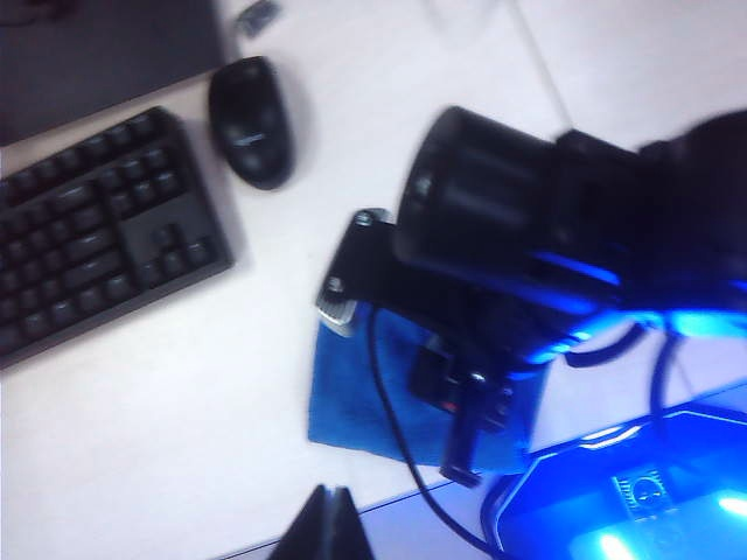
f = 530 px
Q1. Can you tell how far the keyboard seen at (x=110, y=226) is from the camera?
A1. 40.8 centimeters

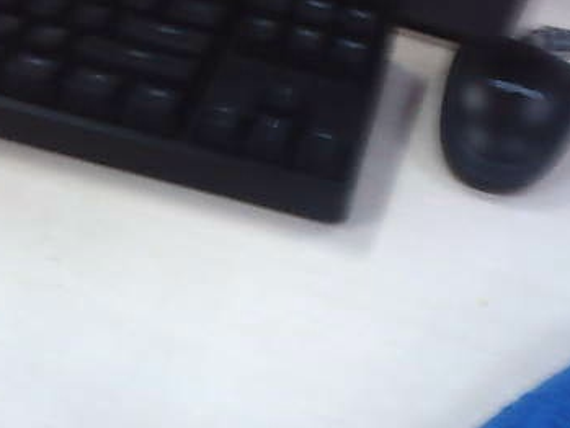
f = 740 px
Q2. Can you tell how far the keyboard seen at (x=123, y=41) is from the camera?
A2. 30.1 centimeters

